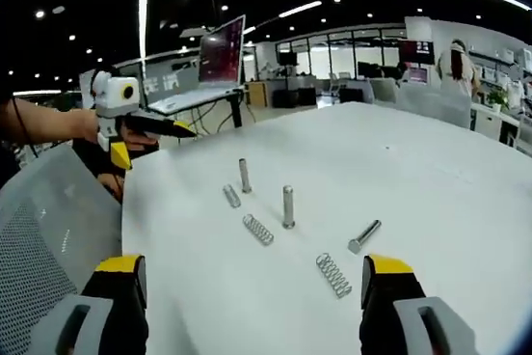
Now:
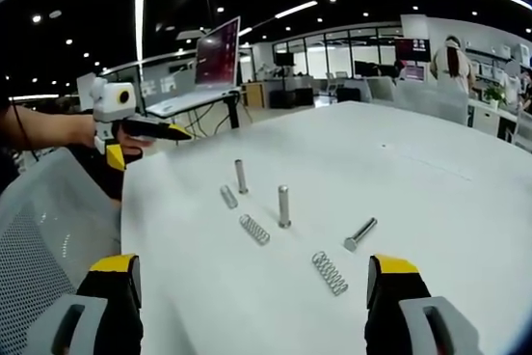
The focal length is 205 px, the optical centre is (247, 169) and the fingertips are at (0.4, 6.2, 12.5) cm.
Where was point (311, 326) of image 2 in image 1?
[314, 329]
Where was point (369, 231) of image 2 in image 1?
[373, 233]
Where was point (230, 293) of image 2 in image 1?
[233, 295]
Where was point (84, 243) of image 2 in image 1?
[84, 241]
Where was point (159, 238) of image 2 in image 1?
[162, 237]
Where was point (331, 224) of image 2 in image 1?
[334, 224]
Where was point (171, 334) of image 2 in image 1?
[172, 334]
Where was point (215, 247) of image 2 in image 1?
[218, 248]
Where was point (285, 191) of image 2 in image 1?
[290, 192]
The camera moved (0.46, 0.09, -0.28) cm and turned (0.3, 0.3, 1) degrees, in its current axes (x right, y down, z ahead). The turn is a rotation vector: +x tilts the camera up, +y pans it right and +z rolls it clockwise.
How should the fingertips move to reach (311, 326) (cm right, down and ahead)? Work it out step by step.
Same point in image 1: (314, 329)
Lens distortion: too large to triangulate
Depth by eye ≈ 13.2 cm
Right of the camera ≈ 5.6 cm
Down from the camera ≈ 13.6 cm
From the fingertips = (right, down, depth) - fingertips = (5.6, 13.6, 13.2) - (0.4, 6.2, 12.5) = (5.2, 7.4, 0.7) cm
If I closed now, would that point be between the fingertips? no
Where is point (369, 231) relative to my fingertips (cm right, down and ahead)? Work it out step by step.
Same point in image 1: (373, 233)
Lens distortion: too large to triangulate
Depth by eye ≈ 21.8 cm
Right of the camera ≈ 15.5 cm
Down from the camera ≈ 7.8 cm
From the fingertips = (right, down, depth) - fingertips = (15.5, 7.8, 21.8) - (0.4, 6.2, 12.5) = (15.1, 1.6, 9.3) cm
If I closed now, would that point be between the fingertips? no
